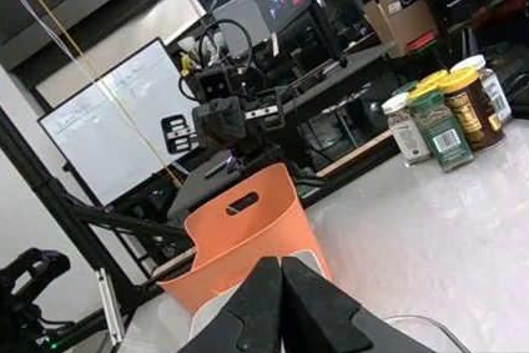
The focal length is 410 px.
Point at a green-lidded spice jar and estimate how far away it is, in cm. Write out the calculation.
Position in the image: (441, 127)
Edge pixels: (419, 86), (460, 167)
Span in pixels = √((460 - 419)² + (167 - 86)²) = 91 px
Actual span ≈ 12.6 cm
Distance from the camera = focal length × actual span / span in pixels = 410 × 12.6 / 91 = 56.8 cm
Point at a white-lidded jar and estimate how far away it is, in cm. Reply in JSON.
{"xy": [477, 61], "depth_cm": 57.3}
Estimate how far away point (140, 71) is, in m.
3.29
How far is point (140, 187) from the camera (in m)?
3.57
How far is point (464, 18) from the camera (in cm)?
221.7
